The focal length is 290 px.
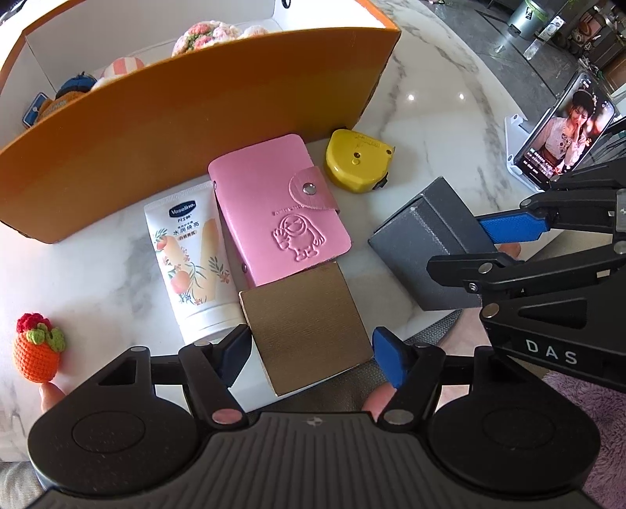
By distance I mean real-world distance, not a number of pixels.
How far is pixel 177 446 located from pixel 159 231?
144mm

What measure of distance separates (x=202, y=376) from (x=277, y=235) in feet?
0.340

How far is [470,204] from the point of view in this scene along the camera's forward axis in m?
0.224

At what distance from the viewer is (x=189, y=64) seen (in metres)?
0.096

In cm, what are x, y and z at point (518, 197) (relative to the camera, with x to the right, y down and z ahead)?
(20.9, -6.7, 23.9)

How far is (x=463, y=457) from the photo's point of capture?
0.044 meters

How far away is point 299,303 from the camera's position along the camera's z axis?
0.449 feet

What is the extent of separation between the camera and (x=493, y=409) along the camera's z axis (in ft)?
0.183

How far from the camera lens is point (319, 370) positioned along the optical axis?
128mm

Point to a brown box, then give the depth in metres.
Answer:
[307, 327], 0.134 metres

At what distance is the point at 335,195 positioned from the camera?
0.205 meters

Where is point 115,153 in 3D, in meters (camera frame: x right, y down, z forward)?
(-0.099, -0.056, 0.117)

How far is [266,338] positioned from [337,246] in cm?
7.1

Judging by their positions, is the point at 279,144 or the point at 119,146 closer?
the point at 119,146

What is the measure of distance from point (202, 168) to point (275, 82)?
2.90 inches

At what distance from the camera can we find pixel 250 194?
0.564ft

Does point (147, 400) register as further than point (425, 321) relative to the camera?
No

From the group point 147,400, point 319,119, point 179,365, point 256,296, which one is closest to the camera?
point 147,400
